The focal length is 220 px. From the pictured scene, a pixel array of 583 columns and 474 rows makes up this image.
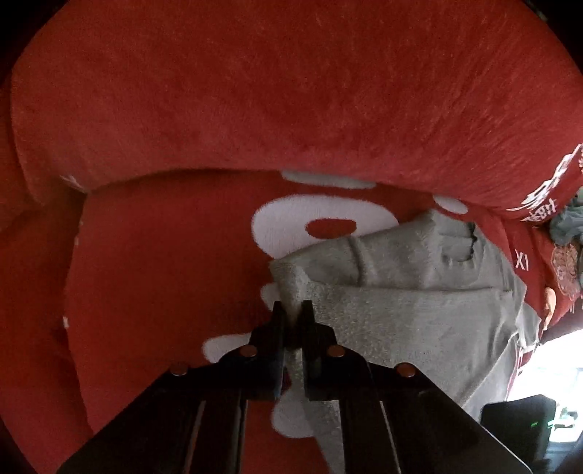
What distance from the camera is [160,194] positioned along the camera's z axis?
0.466 feet

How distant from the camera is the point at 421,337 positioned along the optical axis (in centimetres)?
15.4

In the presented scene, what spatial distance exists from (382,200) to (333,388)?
17.3cm

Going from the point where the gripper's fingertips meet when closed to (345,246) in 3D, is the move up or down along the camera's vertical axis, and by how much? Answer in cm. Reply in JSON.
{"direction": "up", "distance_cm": 3.7}

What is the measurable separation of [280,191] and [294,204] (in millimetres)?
15

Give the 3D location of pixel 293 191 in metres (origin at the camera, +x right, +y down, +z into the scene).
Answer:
(0.001, -0.045, 0.169)

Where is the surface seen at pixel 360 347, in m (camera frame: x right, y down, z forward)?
(0.046, 0.065, 0.135)

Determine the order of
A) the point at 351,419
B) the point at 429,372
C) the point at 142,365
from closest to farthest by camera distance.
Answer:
the point at 351,419
the point at 142,365
the point at 429,372

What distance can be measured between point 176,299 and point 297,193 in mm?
116

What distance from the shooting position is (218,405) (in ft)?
0.178

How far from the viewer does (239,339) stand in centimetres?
13.2

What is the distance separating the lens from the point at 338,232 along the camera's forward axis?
0.550 feet

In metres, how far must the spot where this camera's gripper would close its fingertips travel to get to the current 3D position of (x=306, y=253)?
0.036

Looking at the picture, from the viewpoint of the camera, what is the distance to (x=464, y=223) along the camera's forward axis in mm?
230

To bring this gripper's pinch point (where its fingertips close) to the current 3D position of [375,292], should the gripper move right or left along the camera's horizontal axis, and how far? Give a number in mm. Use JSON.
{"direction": "right", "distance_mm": 59}

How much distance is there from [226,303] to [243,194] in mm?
79

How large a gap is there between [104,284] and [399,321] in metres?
0.220

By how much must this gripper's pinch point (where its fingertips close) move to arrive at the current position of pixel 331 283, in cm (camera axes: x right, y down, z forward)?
(2.6, -1.3, 1.1)

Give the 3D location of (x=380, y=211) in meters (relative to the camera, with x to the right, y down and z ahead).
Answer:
(0.079, -0.034, 0.186)

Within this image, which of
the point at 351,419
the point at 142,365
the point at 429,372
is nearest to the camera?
the point at 351,419

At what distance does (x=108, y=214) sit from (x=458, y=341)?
34.9 cm

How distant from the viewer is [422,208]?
8.15 inches

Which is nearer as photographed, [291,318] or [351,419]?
[351,419]

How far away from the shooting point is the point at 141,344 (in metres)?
0.114

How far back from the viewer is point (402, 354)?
144mm

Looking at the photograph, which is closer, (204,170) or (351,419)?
(351,419)

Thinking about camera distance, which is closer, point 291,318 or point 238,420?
point 238,420
